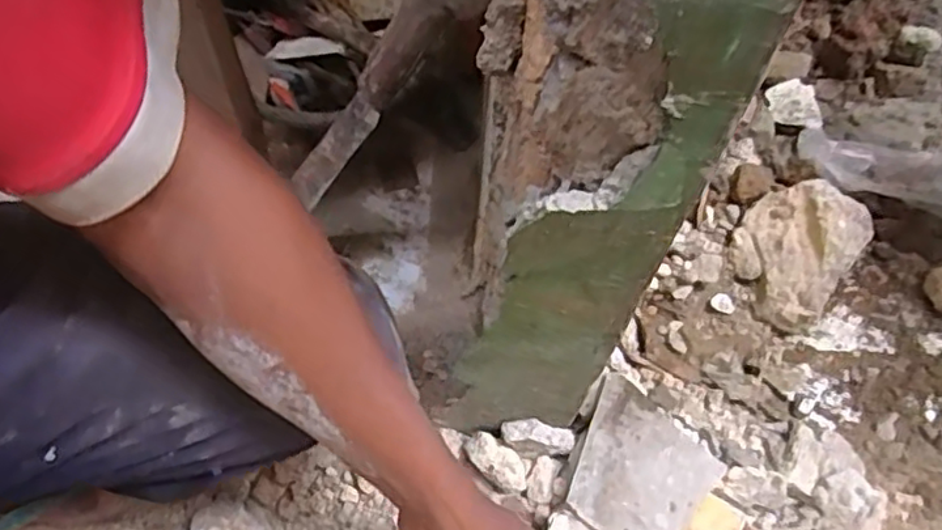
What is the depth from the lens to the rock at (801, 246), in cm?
76.4
